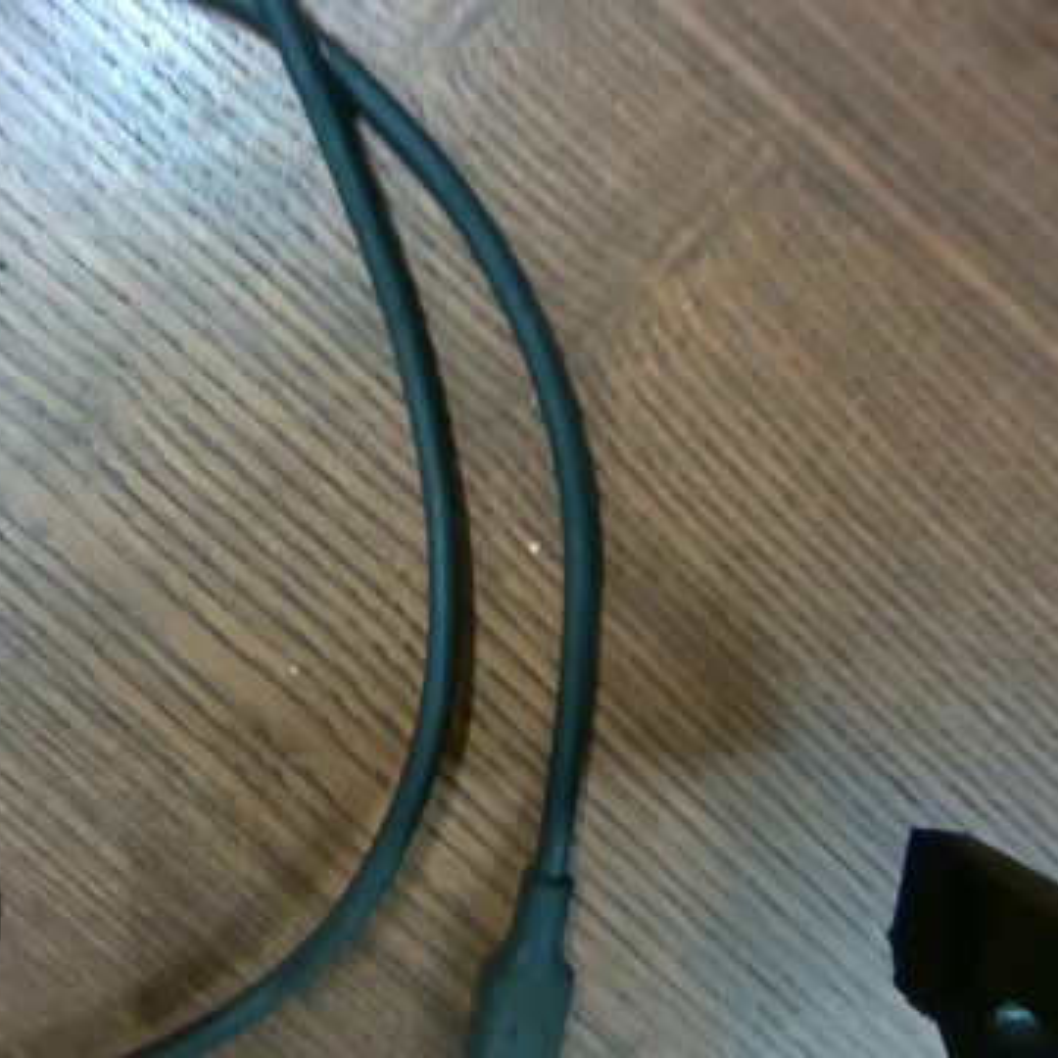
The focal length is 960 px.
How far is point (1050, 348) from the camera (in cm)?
11.1
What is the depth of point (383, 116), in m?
0.108
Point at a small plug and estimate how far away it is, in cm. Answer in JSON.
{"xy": [524, 988], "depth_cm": 11.7}
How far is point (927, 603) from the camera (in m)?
0.115
